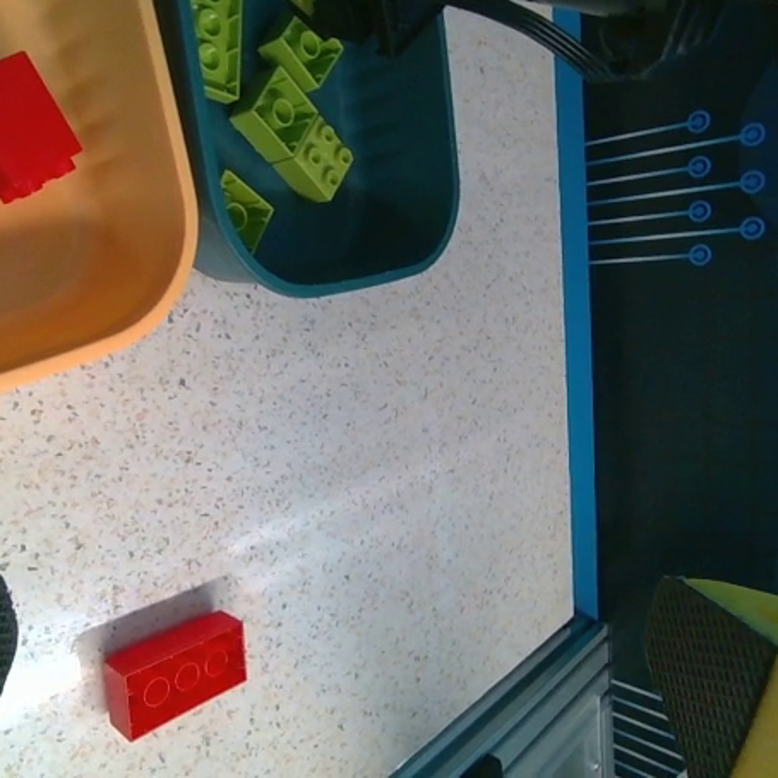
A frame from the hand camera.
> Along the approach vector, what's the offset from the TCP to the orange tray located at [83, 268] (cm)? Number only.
19.8
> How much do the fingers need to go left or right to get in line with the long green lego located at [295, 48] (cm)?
left 1.9
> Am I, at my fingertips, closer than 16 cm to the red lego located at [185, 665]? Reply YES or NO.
NO
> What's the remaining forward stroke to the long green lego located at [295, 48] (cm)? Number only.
30.2
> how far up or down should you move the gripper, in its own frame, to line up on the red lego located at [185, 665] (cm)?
down 18.8
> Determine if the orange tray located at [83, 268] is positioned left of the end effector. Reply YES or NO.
YES
